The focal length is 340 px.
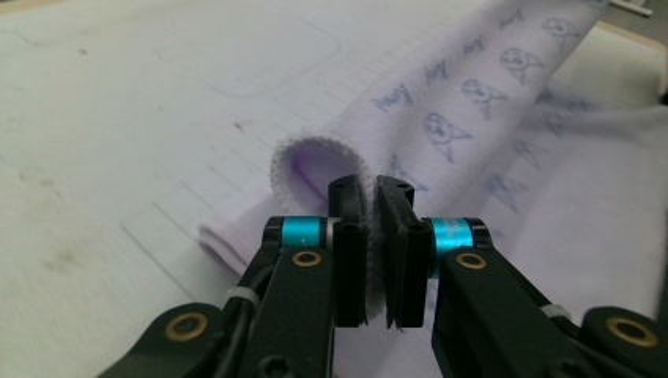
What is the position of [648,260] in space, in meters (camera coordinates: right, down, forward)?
(0.195, 0.044, 0.210)

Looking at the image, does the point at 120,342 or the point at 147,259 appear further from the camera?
the point at 147,259

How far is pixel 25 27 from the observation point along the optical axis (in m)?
0.28

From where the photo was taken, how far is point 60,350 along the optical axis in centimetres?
13.9

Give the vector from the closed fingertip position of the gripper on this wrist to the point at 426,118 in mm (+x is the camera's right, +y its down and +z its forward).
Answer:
(39, -44, 66)

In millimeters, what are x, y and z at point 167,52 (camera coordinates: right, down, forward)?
(-141, -116, 288)

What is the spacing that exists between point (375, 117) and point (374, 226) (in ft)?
0.26

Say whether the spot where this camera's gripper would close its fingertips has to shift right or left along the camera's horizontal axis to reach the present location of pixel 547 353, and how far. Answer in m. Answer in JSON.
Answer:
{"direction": "right", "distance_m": 0.021}

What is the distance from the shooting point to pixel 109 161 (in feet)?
0.67

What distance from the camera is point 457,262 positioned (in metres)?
0.07

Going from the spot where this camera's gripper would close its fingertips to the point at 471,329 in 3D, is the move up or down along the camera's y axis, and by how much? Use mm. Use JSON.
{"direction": "down", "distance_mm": 17}

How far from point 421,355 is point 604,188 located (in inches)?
7.89

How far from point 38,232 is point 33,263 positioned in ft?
0.06

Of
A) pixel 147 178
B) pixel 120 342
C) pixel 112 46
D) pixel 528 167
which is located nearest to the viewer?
pixel 120 342

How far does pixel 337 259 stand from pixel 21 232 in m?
0.18

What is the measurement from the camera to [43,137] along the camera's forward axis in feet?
0.69

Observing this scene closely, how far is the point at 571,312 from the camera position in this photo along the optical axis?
0.591ft

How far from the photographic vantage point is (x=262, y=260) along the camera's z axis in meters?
0.08

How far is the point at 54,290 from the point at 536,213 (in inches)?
10.65

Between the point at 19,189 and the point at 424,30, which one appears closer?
the point at 19,189

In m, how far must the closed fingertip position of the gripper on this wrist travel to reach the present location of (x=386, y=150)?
0.05

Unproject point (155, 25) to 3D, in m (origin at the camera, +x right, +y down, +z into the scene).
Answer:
(-0.166, -0.152, 0.315)

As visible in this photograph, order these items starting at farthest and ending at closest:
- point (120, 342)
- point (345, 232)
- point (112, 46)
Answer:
point (112, 46), point (120, 342), point (345, 232)

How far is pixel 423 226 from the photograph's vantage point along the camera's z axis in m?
0.08

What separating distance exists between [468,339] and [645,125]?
1.243ft

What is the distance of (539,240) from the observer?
0.688 ft

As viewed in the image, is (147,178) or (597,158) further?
(597,158)
